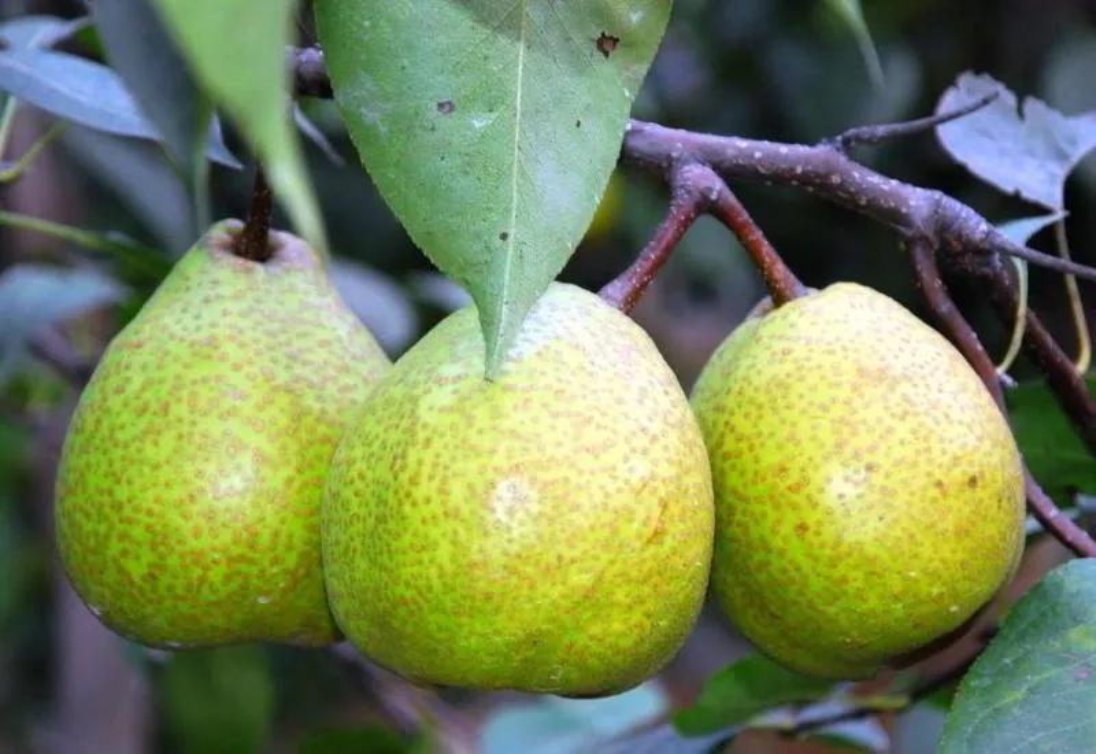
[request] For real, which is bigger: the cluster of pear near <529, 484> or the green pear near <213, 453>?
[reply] the cluster of pear
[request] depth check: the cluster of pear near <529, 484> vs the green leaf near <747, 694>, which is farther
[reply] the green leaf
